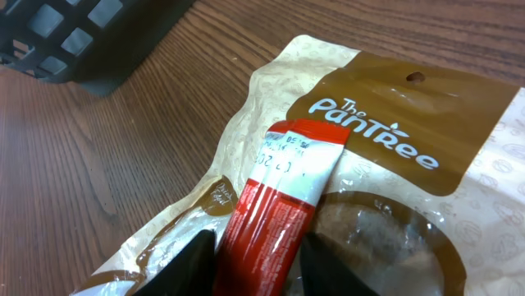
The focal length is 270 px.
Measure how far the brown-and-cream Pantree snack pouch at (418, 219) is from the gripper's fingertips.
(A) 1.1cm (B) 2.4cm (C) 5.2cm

C

